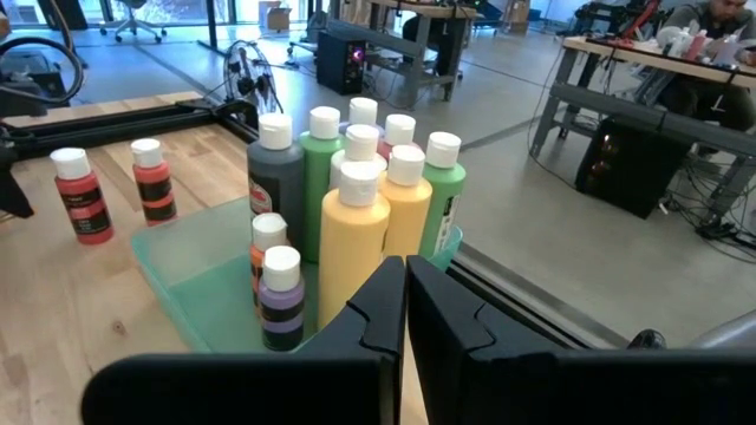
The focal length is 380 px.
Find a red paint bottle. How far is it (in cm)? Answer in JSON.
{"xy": [77, 183], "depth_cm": 36.4}
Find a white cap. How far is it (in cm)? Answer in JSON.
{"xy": [69, 157], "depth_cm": 35.4}
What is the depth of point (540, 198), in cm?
240.8
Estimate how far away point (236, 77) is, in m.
2.384
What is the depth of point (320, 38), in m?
3.424
